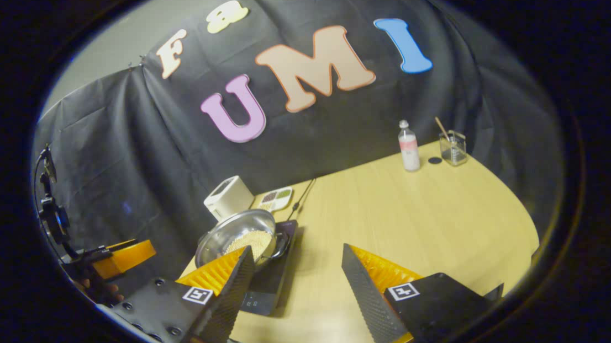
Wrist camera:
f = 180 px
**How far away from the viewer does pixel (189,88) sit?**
About 57.7cm.

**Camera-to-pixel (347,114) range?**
About 63.7cm.

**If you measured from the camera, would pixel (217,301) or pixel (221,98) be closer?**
Pixel (217,301).

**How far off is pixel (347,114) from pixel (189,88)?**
About 69.4cm.

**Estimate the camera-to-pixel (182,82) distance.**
About 55.6cm.

